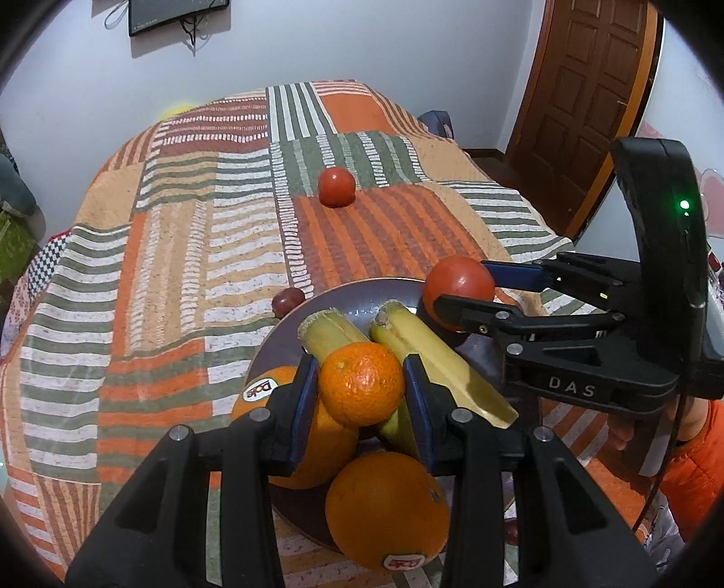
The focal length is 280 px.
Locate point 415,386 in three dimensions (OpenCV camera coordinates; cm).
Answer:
(1.8, 3.3, 9.2)

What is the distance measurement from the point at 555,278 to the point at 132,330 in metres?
0.339

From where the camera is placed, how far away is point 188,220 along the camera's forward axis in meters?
0.261

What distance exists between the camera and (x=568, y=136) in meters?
1.240

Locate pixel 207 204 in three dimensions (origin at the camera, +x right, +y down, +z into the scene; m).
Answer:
(-0.187, -0.105, 0.286)

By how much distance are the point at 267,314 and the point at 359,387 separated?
0.131m

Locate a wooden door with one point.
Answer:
(583, 99)

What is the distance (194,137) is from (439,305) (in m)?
0.420

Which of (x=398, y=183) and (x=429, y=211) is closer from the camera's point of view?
(x=429, y=211)

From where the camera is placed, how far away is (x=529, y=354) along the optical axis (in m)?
0.093

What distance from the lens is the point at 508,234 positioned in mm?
297

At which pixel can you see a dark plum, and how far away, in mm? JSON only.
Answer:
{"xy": [288, 299], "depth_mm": 203}

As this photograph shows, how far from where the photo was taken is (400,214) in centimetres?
29.4

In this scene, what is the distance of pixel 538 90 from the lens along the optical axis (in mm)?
1248

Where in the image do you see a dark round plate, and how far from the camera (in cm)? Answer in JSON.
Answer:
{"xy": [357, 296], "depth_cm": 21.1}

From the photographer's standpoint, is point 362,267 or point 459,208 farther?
point 459,208

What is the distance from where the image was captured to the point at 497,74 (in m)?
1.272

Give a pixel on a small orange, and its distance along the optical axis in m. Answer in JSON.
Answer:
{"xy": [362, 384], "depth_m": 0.099}

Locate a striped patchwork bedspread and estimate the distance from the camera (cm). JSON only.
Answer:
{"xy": [180, 253], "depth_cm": 23.3}

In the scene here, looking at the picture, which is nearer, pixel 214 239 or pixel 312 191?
pixel 214 239

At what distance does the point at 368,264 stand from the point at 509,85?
2110 millimetres

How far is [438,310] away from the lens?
0.163 meters
